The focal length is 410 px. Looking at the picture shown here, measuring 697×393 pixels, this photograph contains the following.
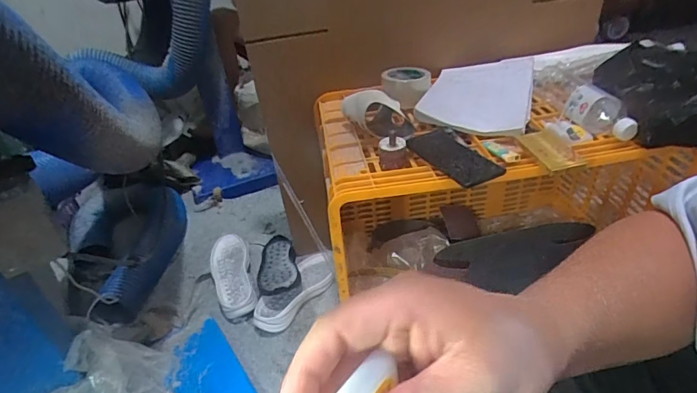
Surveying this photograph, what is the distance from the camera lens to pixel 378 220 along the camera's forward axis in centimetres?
114.3

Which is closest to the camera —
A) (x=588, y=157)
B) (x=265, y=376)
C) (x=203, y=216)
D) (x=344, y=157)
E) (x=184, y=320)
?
(x=588, y=157)

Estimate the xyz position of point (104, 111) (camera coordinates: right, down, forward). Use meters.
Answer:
(-0.343, -0.120, 0.578)

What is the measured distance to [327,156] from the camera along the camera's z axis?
0.766 metres

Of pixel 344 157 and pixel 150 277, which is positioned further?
pixel 150 277

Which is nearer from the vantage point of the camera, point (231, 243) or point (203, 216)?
point (231, 243)

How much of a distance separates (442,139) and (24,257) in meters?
0.589

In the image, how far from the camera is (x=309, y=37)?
870 millimetres

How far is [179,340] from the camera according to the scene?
0.937 metres

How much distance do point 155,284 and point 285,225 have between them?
1.284 feet

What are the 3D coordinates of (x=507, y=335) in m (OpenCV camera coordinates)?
(0.069, 0.060, 0.178)

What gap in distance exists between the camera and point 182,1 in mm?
1147

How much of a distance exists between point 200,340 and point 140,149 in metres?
0.446

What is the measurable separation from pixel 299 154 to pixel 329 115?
20.3cm

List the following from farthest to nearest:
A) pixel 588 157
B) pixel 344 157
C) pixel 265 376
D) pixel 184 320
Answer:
pixel 184 320
pixel 265 376
pixel 344 157
pixel 588 157

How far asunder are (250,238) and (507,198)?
2.506 ft

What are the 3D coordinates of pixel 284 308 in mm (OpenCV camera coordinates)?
(-153, 269, 985)

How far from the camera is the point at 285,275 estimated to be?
1.056 meters

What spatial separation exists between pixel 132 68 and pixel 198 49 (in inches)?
9.09

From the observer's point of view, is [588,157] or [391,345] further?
[588,157]

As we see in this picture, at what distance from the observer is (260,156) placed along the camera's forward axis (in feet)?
5.204

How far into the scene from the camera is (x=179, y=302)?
1.073 metres

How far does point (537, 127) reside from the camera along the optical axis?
2.389 ft
